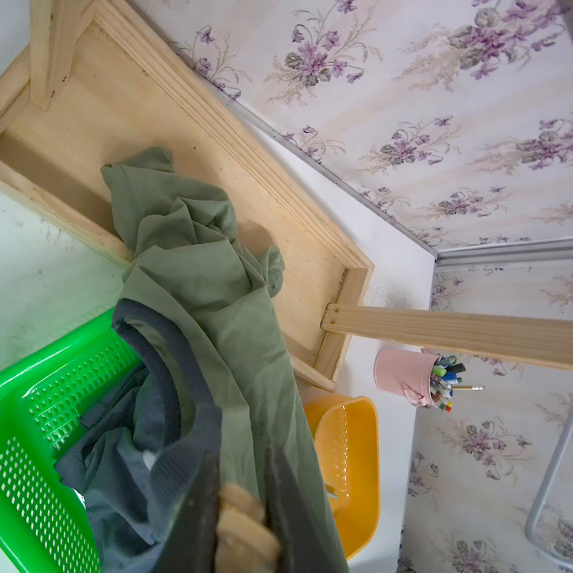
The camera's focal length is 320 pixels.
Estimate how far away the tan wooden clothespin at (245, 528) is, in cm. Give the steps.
Actual size ≈ 1.1 cm
Opposite edges: (216, 527), (270, 530)
Size in the image = √((270 − 216)² + (530 − 527)²) = 54 px
Depth = focal length × actual size ÷ size in the image = 320 × 1.1 ÷ 54 = 6.5 cm
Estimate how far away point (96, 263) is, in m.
0.387
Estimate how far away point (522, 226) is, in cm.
69.2
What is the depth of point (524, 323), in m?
0.360
